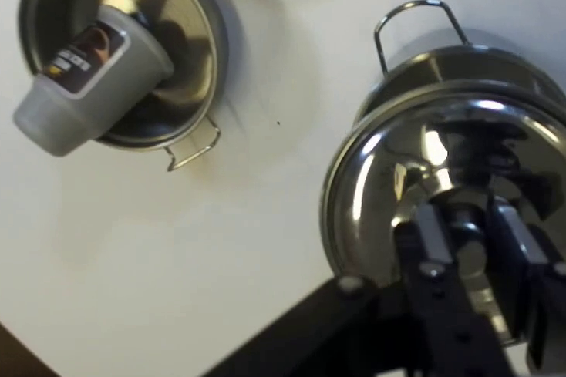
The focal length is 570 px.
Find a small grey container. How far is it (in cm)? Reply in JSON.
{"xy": [119, 83], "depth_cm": 26.7}
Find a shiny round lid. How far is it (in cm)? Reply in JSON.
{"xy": [396, 138], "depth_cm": 18.4}
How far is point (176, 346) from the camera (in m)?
0.400
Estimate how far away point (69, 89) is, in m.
0.255
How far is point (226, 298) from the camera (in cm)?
37.5
